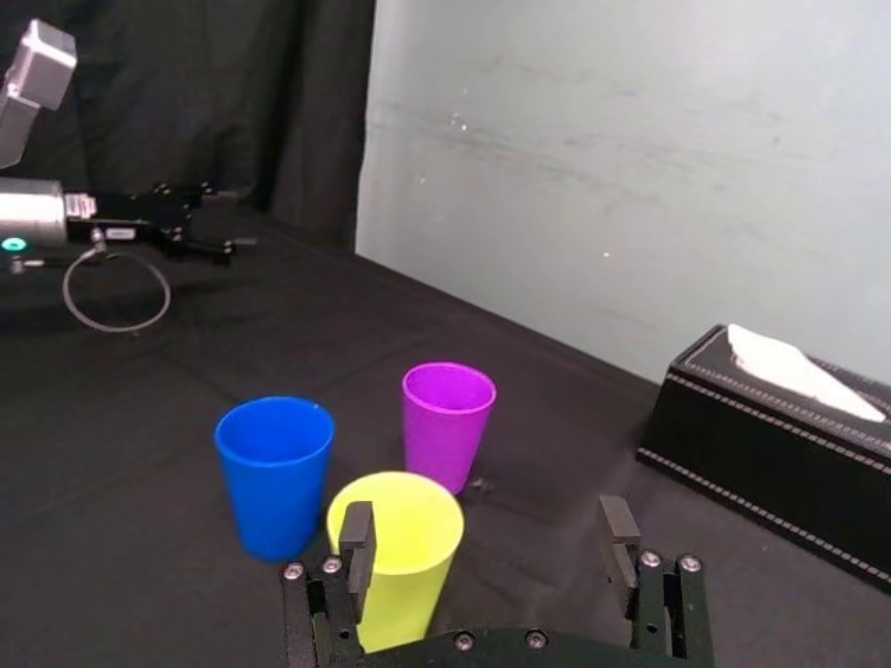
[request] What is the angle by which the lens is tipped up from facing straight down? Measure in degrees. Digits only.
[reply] 64
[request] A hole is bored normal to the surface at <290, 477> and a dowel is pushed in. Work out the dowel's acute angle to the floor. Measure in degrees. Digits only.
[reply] 8
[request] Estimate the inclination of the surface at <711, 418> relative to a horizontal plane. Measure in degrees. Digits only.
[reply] 89
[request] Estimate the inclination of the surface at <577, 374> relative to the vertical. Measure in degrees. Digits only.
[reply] 90
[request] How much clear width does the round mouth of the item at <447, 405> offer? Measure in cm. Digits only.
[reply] 6.2
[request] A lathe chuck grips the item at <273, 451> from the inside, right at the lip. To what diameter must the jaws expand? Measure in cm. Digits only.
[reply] 6.1
